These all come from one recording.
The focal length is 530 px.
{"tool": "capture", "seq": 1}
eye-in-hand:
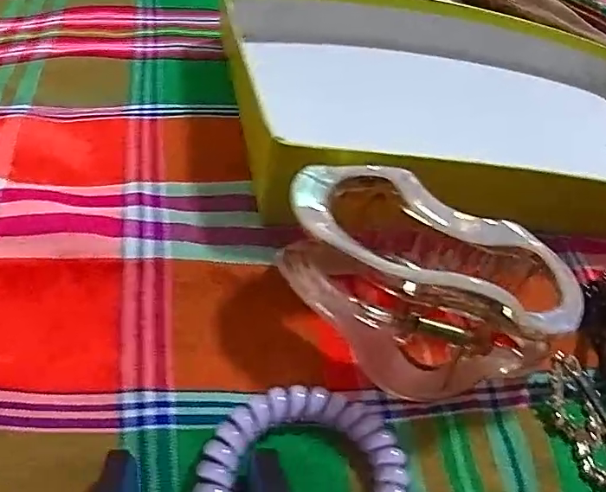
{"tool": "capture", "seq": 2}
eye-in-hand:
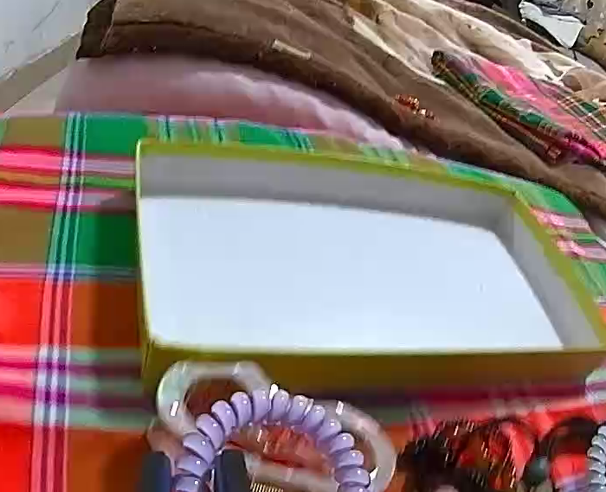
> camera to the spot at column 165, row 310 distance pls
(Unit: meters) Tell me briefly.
Roughly 0.242m from the viewpoint.
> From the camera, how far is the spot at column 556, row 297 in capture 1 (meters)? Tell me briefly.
About 0.147m from the camera.
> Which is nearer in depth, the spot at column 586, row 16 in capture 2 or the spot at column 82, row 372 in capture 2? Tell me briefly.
That would be the spot at column 82, row 372 in capture 2.
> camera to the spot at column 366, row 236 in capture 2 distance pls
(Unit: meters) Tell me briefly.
Approximately 0.336m.
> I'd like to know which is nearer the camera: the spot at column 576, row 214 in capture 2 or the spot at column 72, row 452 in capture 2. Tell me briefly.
The spot at column 72, row 452 in capture 2 is closest.
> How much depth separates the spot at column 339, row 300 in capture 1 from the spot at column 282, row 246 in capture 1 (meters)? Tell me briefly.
About 0.030m further away.
